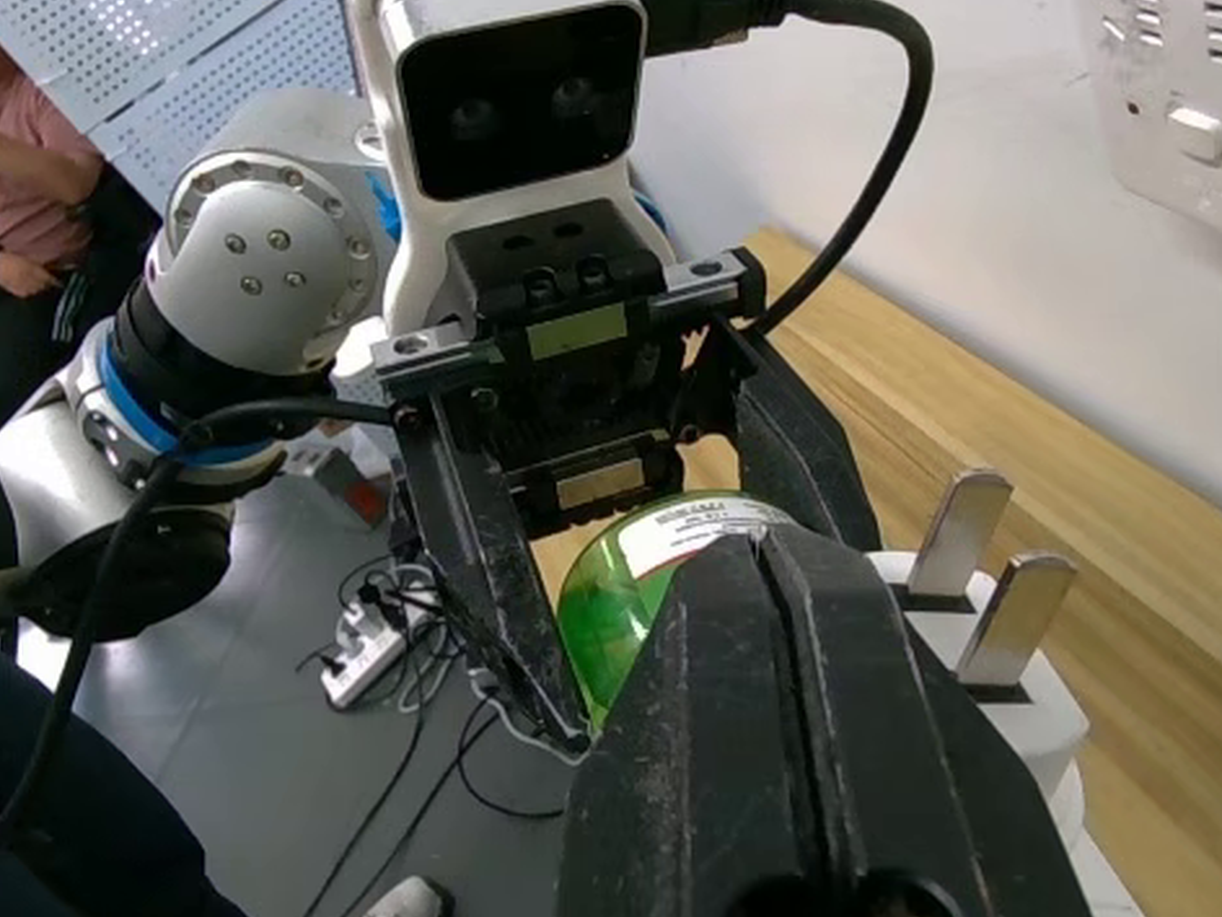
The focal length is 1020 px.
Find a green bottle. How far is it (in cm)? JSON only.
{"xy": [620, 576], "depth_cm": 14.3}
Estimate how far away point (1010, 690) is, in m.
0.134
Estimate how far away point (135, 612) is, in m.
0.342
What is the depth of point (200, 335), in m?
0.274
